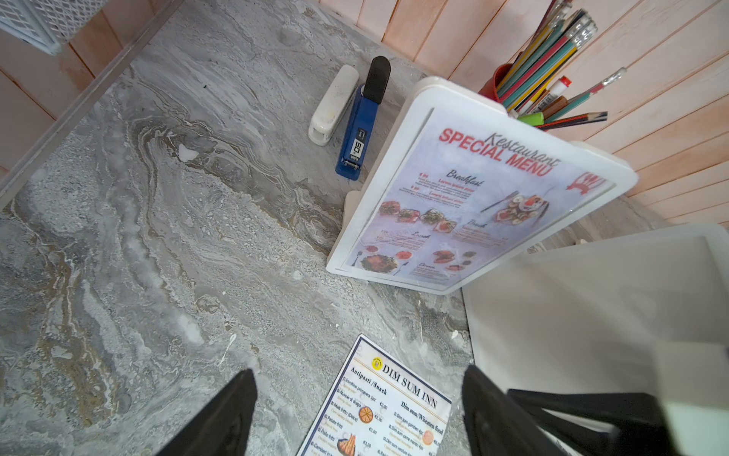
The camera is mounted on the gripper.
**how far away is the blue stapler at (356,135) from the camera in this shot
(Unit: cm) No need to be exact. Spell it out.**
Thirty-one centimetres.

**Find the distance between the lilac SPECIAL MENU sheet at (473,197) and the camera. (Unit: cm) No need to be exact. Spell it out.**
Nineteen centimetres.

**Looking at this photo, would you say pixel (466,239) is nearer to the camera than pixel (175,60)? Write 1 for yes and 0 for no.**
1

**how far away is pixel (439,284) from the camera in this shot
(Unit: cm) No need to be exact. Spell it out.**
Thirty-one centimetres.

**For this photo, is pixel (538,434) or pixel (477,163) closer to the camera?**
Pixel (538,434).

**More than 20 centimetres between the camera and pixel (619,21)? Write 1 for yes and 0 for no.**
1

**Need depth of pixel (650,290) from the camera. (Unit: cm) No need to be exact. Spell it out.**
Twenty centimetres.

